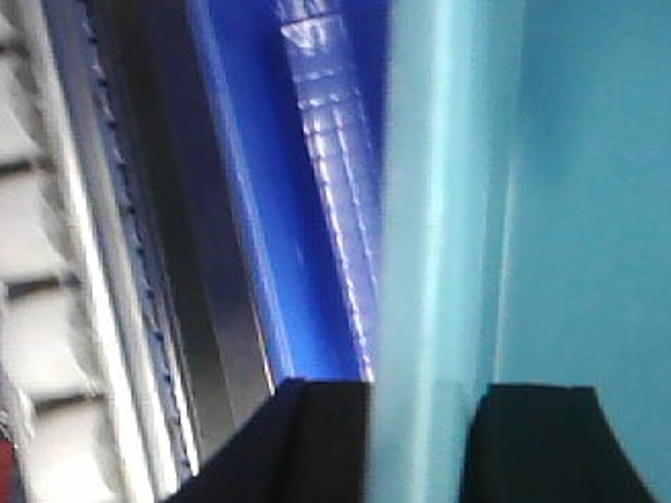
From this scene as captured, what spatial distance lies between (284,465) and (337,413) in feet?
0.040

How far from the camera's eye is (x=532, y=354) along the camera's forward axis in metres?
0.184

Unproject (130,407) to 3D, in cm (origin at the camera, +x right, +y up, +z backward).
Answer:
(-6.4, -4.9, -32.7)

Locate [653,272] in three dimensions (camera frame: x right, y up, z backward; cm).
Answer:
(5.7, -0.4, -17.9)

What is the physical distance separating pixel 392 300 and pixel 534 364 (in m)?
0.098

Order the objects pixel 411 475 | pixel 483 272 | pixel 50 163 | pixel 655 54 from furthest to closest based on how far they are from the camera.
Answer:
pixel 50 163
pixel 655 54
pixel 483 272
pixel 411 475

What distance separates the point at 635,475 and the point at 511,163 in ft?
0.312

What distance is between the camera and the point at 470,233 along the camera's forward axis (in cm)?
11.0

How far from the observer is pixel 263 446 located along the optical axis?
10.1 cm

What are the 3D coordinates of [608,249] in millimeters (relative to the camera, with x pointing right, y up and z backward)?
(49, 0, -180)

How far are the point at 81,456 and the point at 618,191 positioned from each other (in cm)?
19.9

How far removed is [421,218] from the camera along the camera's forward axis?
94mm

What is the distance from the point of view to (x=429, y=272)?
0.304ft

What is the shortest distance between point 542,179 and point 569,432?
3.48 inches

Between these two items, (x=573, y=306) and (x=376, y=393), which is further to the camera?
(x=573, y=306)

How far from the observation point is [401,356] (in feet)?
0.299

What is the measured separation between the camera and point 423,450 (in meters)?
0.088

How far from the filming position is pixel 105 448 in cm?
31.8

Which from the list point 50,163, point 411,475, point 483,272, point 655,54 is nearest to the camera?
point 411,475

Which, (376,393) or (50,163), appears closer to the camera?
(376,393)

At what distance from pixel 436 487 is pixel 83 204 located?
10.44 inches

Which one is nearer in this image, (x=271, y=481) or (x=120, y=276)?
(x=271, y=481)

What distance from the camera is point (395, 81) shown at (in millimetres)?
94
